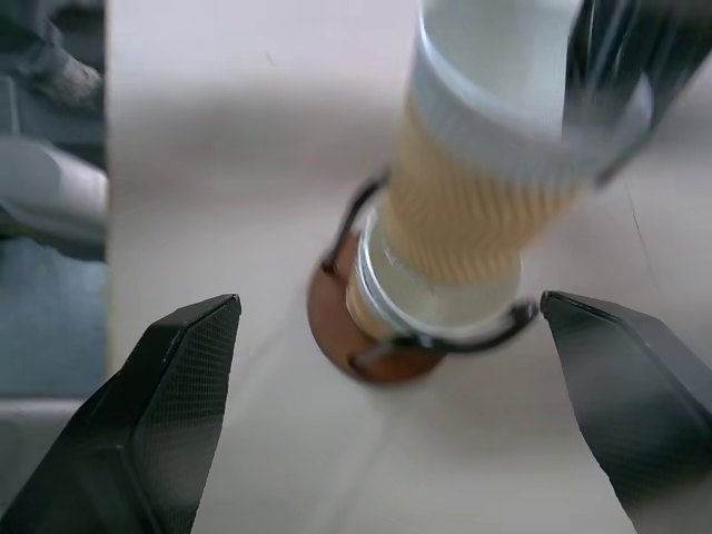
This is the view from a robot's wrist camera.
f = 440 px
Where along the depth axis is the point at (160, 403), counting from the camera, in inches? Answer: 2.5in
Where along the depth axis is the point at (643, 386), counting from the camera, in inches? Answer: 2.7in
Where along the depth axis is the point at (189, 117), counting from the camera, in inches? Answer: 12.0in
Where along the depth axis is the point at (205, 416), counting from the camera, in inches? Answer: 3.2in
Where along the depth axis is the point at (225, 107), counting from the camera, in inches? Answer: 12.2in
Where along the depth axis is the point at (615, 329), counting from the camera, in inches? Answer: 3.0in
